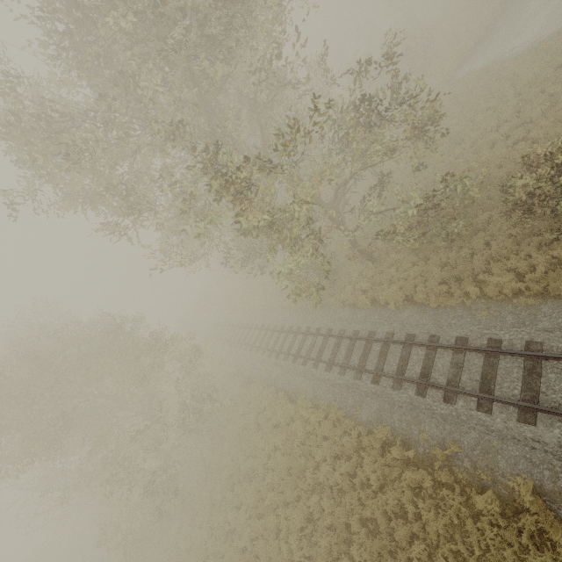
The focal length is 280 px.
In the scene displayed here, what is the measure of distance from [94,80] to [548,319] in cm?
1738

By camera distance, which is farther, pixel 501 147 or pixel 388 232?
pixel 501 147

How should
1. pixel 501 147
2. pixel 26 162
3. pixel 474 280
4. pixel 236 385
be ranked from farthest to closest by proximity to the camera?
1. pixel 236 385
2. pixel 501 147
3. pixel 474 280
4. pixel 26 162

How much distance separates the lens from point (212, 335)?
3178 cm

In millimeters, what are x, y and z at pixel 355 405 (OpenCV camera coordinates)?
(3326, 5569, 12594)

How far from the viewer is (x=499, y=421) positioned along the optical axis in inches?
326

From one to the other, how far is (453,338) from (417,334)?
1.48 m

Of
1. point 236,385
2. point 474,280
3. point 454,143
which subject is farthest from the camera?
point 236,385

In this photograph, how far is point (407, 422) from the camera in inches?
411

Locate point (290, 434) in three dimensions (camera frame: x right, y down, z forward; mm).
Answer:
(494, 8214, 15062)

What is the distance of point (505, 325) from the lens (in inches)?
383

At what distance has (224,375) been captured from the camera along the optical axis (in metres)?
24.0

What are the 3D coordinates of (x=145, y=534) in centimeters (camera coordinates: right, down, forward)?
(-955, 1783, 1978)

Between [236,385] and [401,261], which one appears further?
[236,385]

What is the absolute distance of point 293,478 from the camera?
12820mm

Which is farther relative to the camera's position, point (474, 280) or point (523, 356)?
point (474, 280)

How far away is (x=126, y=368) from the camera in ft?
56.7

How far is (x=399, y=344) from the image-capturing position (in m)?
12.4

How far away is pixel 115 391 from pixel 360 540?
1491 cm

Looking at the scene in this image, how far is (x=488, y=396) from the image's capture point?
8.63 m

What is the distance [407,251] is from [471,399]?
8635mm
